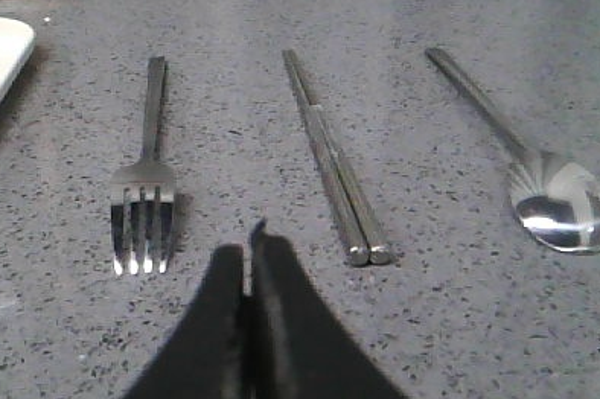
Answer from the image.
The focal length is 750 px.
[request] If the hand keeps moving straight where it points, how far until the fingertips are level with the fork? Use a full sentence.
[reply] For the fingertips to be even with the fork, the arm must advance 14.6 cm.
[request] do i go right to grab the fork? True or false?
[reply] False.
